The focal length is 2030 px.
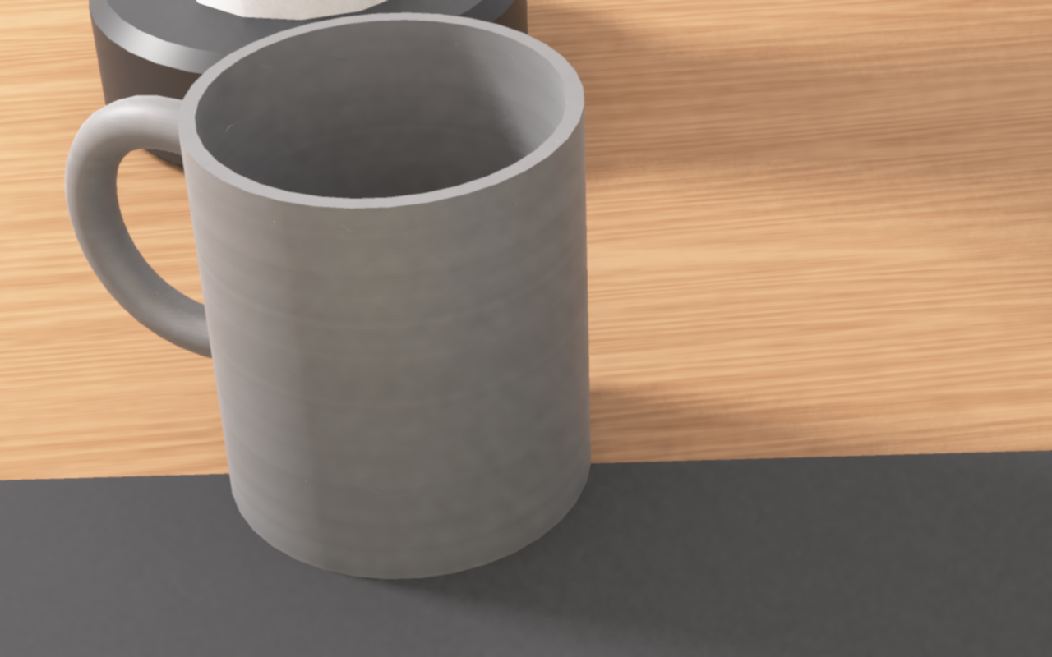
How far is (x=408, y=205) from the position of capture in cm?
32.7

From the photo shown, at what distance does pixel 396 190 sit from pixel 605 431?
64mm

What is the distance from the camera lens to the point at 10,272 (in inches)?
18.34

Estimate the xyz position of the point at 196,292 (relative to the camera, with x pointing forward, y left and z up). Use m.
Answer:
(0.456, 0.074, 0.008)

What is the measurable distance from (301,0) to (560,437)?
162 mm

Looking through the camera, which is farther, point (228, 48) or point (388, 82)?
point (228, 48)

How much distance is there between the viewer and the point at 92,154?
38.6cm

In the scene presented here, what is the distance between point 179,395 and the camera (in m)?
0.42

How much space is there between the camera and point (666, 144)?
0.50 metres

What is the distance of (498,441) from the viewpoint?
36.1 centimetres

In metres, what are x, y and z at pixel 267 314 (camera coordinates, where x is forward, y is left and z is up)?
(0.346, 0.044, 0.002)

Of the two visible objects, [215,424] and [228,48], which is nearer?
[215,424]

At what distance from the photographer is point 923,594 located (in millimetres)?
364

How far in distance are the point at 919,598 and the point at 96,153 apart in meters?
0.17

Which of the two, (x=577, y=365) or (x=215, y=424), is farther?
(x=215, y=424)

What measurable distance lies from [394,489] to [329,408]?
0.02 m

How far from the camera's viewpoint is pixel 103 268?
0.40 meters

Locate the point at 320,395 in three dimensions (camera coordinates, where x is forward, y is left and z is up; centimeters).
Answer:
(35.1, 3.6, -1.2)

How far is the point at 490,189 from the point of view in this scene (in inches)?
13.06

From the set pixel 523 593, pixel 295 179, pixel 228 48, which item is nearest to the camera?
pixel 523 593

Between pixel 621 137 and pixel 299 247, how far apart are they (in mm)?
188

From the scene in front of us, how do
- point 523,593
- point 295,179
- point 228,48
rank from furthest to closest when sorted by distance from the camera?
point 228,48, point 295,179, point 523,593

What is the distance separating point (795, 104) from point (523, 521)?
0.18 meters
